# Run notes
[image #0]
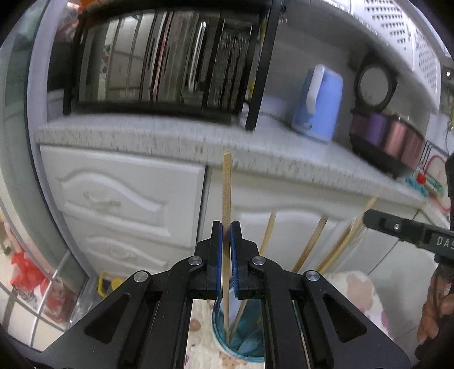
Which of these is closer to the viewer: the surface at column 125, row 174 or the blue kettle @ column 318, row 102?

Comparing the surface at column 125, row 174 with the blue kettle @ column 318, row 102, the nearer to the camera is the surface at column 125, row 174.

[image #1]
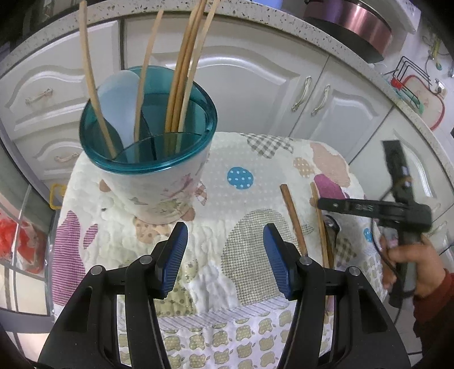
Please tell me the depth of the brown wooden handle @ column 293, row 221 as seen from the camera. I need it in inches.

The brown wooden handle @ column 293, row 221 is at a depth of 9.2 in.

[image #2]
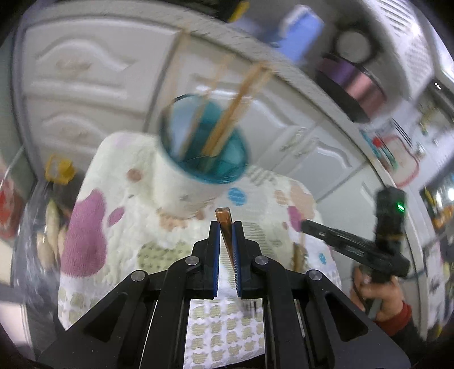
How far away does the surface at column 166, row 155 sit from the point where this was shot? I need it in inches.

The estimated depth of the surface at column 166, row 155 from the camera is 6.4 in.

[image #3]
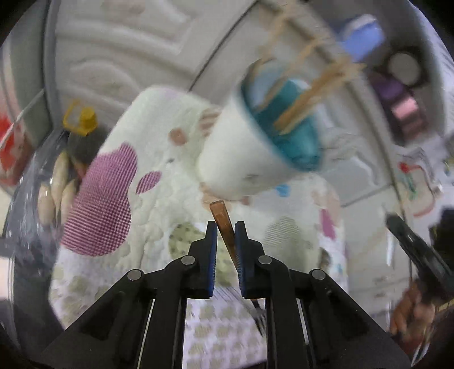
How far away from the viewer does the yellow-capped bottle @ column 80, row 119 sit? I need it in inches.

In camera coordinates, the yellow-capped bottle @ column 80, row 119 has a depth of 11.5 in.

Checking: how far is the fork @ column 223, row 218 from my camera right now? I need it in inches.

Seen from the camera, the fork @ column 223, row 218 lies at a depth of 4.5 in.

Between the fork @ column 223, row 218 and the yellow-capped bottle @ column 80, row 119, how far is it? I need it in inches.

A string stretched from the yellow-capped bottle @ column 80, row 119 to the fork @ column 223, row 218 would measure 16.8 in.

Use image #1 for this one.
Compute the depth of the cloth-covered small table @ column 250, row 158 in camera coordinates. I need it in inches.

The z-distance from the camera to the cloth-covered small table @ column 250, row 158 is 11.4 in.

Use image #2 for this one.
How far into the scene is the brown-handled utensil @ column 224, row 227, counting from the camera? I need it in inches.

From the look of it, the brown-handled utensil @ column 224, row 227 is 5.0 in from the camera.

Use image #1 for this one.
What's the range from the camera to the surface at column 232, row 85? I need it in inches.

The surface at column 232, row 85 has a depth from the camera of 13.0 in.

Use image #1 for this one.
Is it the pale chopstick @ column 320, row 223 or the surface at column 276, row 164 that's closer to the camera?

In the comparison between the pale chopstick @ column 320, row 223 and the surface at column 276, row 164, the closer to the camera is the pale chopstick @ column 320, row 223.

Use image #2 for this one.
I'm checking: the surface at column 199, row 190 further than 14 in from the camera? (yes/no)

no

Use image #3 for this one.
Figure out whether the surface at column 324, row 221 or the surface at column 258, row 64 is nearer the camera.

Comparing the surface at column 258, row 64 with the surface at column 324, row 221, the nearer to the camera is the surface at column 258, row 64.

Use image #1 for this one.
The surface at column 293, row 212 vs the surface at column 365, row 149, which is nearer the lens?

In the depth comparison of the surface at column 293, row 212 and the surface at column 365, row 149, the closer one is the surface at column 293, row 212.

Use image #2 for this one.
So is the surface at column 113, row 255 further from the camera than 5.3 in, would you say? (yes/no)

yes

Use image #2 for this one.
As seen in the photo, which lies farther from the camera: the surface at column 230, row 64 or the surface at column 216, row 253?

Comparing the surface at column 216, row 253 and the surface at column 230, row 64, the more distant object is the surface at column 230, row 64.

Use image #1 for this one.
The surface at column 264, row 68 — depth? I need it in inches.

The depth at the surface at column 264, row 68 is 12.0 in.

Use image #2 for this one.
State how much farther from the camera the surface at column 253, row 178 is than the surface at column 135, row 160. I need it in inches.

The surface at column 253, row 178 is farther from the camera than the surface at column 135, row 160 by 5.1 in.

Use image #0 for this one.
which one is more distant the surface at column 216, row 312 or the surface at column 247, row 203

Comparing the surface at column 216, row 312 with the surface at column 247, row 203, the object at greater depth is the surface at column 247, row 203.

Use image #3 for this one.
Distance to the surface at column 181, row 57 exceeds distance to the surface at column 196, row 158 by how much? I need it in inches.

The offset in depth of the surface at column 181, row 57 relative to the surface at column 196, row 158 is 1.9 in.

